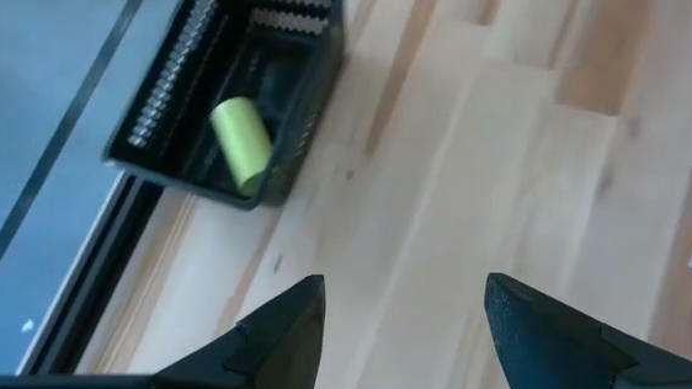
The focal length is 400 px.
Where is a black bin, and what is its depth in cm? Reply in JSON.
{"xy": [255, 49], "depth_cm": 30.5}
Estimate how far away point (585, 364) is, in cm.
6.5
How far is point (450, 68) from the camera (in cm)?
27.1
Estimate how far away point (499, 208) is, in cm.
24.0
